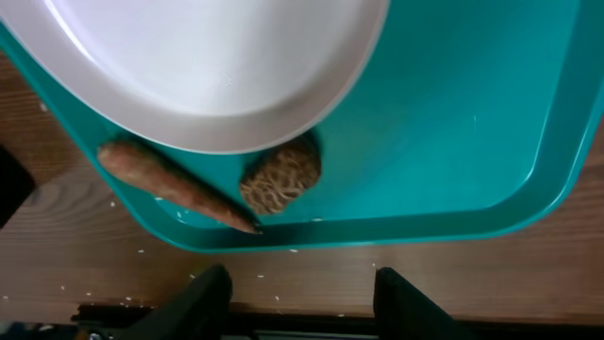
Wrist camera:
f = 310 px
If you were aiming the camera, would you swing it right or left to put the carrot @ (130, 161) dead centre?
(A) left
(B) right
A
If arms enter from the left and right edges of the photo and the nearer arm always does the grasp, should the left arm take the carrot?
(A) yes
(B) no
A
